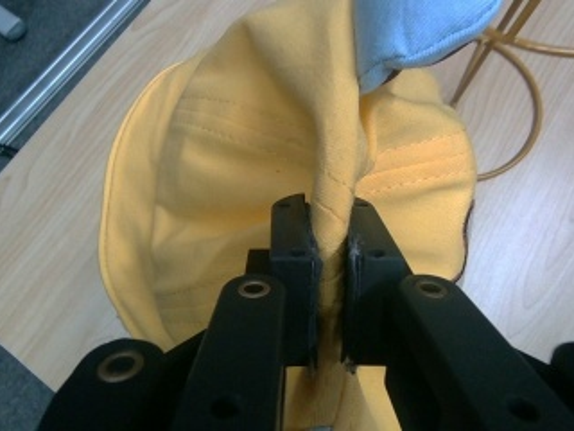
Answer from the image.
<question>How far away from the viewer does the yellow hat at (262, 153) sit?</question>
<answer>15.8 centimeters</answer>
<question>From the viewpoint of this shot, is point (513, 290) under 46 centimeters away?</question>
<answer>yes</answer>
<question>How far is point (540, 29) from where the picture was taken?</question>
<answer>39.3 centimeters</answer>
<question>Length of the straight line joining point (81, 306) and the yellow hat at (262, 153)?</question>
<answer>27.8 centimeters</answer>
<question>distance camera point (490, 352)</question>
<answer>5.6 centimeters</answer>
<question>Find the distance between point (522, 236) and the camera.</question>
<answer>33.9 centimeters</answer>
